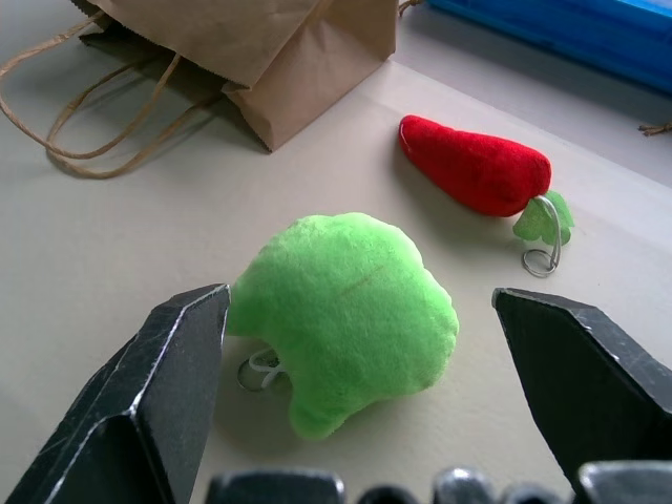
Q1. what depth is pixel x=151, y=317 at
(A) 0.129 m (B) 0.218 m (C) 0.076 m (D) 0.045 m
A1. C

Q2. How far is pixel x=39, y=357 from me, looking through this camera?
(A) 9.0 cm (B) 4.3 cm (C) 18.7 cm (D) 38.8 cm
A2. C

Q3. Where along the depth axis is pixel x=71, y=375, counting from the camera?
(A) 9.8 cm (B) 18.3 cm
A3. B

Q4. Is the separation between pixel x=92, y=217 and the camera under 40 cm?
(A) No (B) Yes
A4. B

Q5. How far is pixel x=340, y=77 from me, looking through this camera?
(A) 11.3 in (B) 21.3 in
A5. A

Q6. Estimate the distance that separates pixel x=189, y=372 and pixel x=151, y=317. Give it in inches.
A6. 0.5 in.

